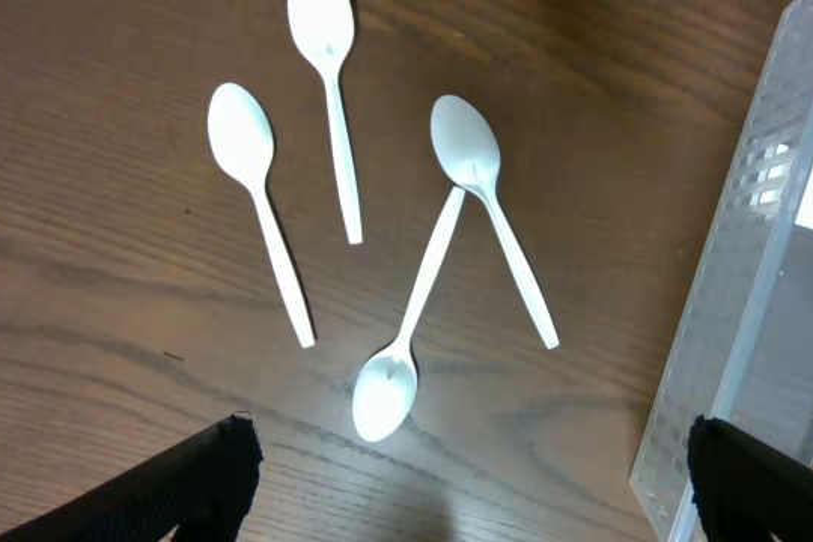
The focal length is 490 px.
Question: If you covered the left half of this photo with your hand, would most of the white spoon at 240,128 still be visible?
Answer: No

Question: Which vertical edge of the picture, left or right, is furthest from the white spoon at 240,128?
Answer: Right

